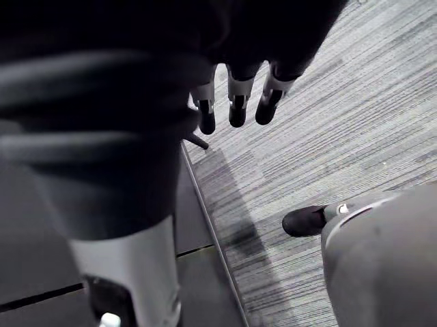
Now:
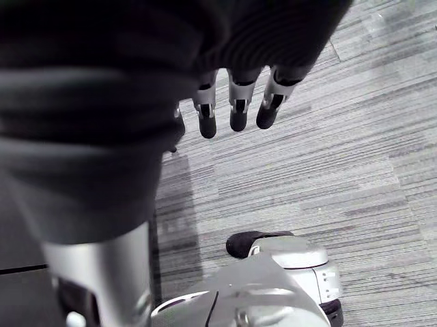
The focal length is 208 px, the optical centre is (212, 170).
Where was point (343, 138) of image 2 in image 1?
[390, 81]
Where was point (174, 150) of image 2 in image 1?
[206, 146]
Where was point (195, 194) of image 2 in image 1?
[240, 184]
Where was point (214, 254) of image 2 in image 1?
[276, 239]
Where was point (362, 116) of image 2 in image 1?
[405, 52]
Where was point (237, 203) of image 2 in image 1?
[288, 181]
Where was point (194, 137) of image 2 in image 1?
[224, 128]
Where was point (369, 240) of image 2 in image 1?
out of view
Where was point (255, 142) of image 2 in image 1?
[289, 114]
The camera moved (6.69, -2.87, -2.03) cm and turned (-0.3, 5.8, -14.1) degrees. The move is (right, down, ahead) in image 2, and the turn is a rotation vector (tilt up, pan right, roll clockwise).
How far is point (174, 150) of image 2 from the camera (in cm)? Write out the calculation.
Match in image 1: (206, 146)
Lens distortion: small
Corrected for the turn = (206, 146) rotated by (0.3, -5.8, 14.1) degrees = (191, 141)
Parallax in x = 191 - 174 = 17 px
Pixels from centre = 191 - 212 = -21 px
Depth = (focal length * move right - pixels from centre * move ahead) / parallax = (208 * 6.69 - (-21) * (-2.03)) / 17 = (1391.52 - 42.63) / 17 = 1348.89 / 17 = 79.3 cm
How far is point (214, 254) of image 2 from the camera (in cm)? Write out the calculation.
Match in image 1: (276, 239)
Lens distortion: small
Corrected for the turn = (276, 239) rotated by (0.3, -5.8, 14.1) degrees = (236, 247)
Parallax in x = 236 - 214 = 22 px
Pixels from centre = 236 - 212 = 24 px
Depth = (focal length * move right - pixels from centre * move ahead) / parallax = (208 * 6.69 - 24 * (-2.03)) / 22 = (1391.52 - (-48.72)) / 22 = 1440.24 / 22 = 65.5 cm
